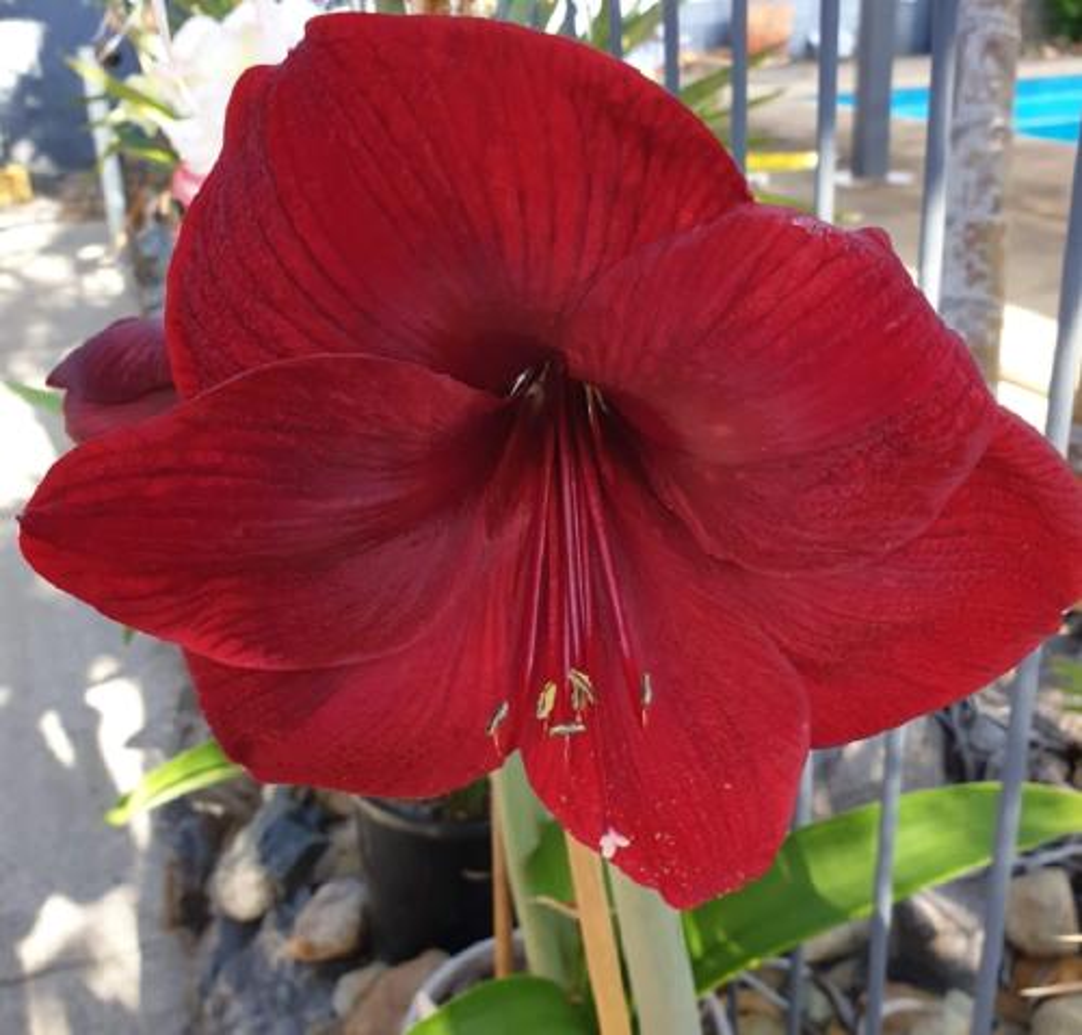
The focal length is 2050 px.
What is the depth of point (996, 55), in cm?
77.7
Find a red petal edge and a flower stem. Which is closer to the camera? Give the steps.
Red petal edge: at (427, 195), depth ≈ 33.7 cm
Flower stem: at (516, 858), depth ≈ 55.8 cm
Comparison: 33.7 < 55.8
Closer: red petal edge
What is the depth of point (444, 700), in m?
0.38
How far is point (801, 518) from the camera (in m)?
0.35
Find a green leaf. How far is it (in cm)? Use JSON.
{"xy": [176, 780], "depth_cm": 67.5}
